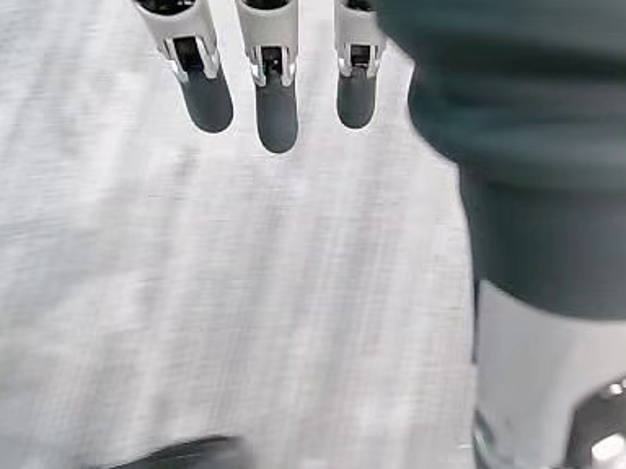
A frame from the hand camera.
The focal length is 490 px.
### Measure how far pixel (468, 189) and pixel (286, 357) are from each other. (in cm) Reply in plain English.
roughly 53.4 cm

### Range to pixel (419, 196), in cm? Reply in plain English.
I'd estimate 64.6 cm.

### In this picture, how far from the camera is pixel (30, 155), in cm? Reply in plain English.
I'd estimate 51.2 cm.

